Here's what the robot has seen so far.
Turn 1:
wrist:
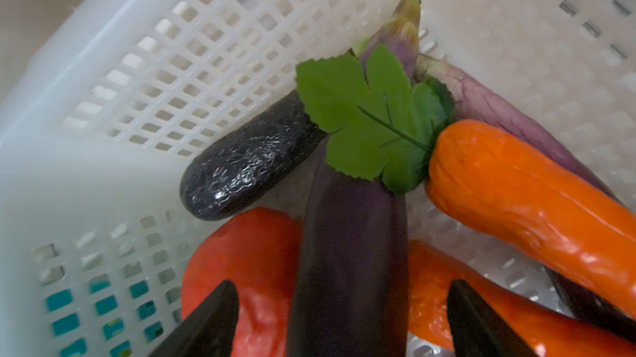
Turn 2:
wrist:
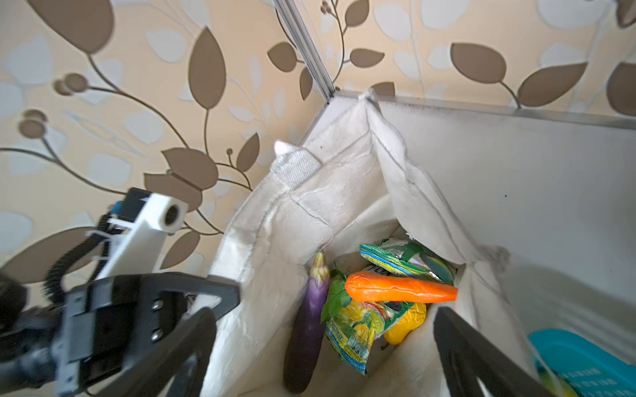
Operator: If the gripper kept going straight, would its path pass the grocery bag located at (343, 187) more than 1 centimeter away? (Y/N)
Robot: Y.
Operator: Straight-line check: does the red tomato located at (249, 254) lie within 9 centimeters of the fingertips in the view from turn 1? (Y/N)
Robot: Y.
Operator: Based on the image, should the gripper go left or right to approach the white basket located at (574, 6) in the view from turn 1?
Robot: Right.
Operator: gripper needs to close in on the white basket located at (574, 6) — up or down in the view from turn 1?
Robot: Up.
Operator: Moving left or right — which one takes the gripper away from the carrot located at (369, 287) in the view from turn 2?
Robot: Left.
